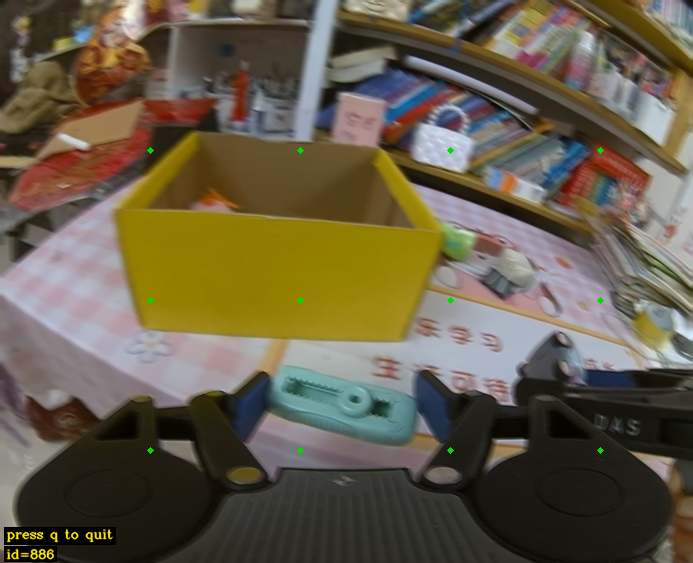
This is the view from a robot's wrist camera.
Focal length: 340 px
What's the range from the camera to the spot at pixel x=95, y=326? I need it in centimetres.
23.8 cm
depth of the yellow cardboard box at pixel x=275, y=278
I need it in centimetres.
23.7 cm
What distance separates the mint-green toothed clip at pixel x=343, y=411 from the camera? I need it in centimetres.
12.2 cm
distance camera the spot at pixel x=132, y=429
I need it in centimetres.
7.4 cm
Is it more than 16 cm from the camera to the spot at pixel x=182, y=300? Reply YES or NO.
YES
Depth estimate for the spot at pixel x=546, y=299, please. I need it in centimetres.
42.3 cm
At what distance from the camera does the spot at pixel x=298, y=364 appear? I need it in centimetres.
26.1 cm
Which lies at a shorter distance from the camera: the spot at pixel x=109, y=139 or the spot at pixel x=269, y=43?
the spot at pixel x=109, y=139
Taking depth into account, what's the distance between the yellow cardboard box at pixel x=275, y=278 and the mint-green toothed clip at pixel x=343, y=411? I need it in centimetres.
13.5 cm
